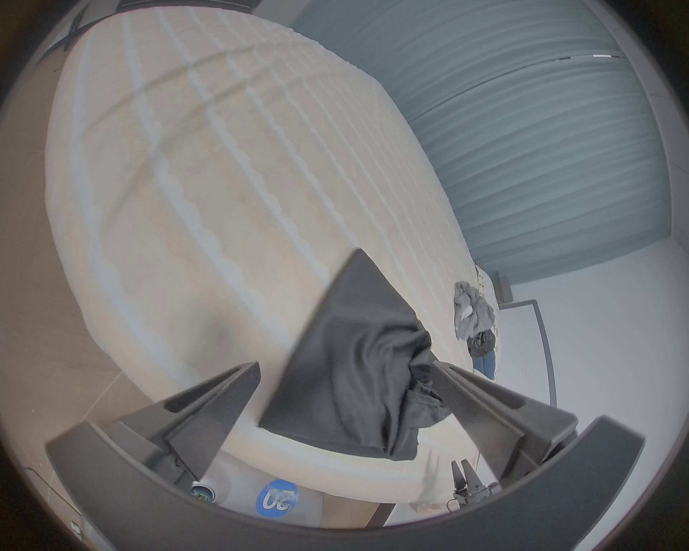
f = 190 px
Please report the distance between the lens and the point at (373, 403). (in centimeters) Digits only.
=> 18.1
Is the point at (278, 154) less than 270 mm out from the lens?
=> Yes.
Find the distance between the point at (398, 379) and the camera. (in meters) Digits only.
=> 0.223
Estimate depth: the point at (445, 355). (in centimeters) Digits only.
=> 41.7
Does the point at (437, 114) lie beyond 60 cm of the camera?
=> Yes.
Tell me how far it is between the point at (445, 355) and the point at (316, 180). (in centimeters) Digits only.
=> 48.0
